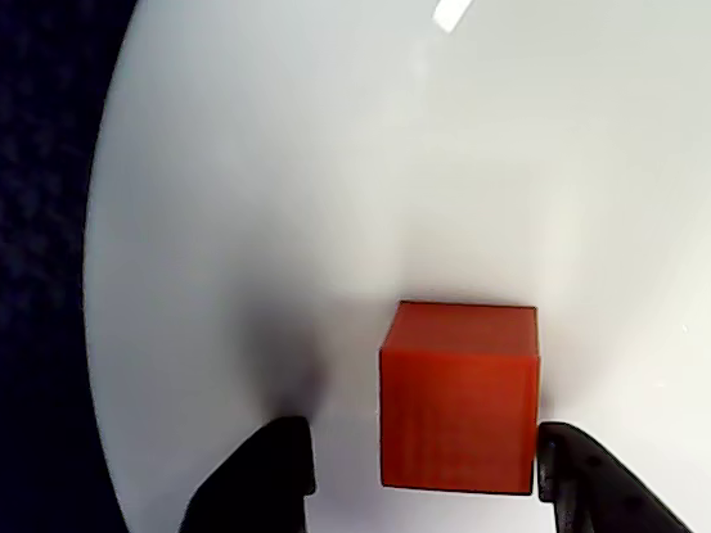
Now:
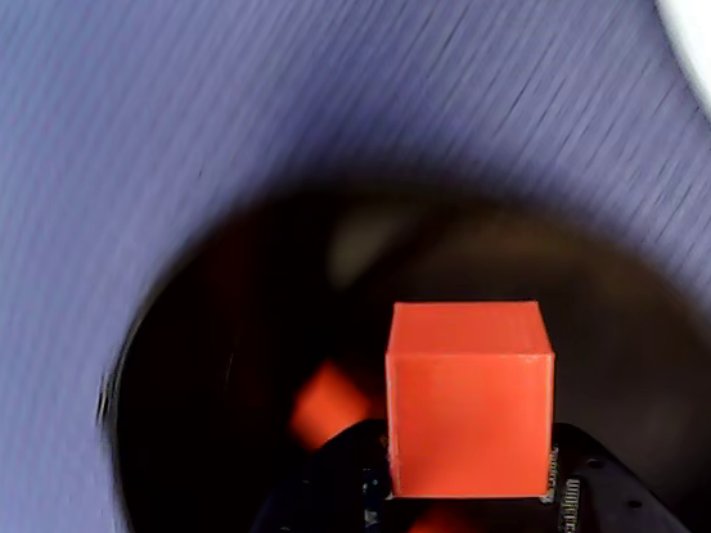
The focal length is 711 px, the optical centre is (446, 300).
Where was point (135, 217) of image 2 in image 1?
out of view
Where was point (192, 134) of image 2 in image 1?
out of view
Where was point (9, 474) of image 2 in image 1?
out of view
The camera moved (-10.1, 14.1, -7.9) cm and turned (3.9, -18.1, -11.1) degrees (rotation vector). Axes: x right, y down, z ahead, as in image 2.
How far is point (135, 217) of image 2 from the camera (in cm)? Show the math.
Match in image 1: out of view, so can't triangulate
Estimated depth ~ 22.8 cm
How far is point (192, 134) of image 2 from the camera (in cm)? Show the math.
Match in image 1: out of view, so can't triangulate
Estimated depth ~ 22.1 cm
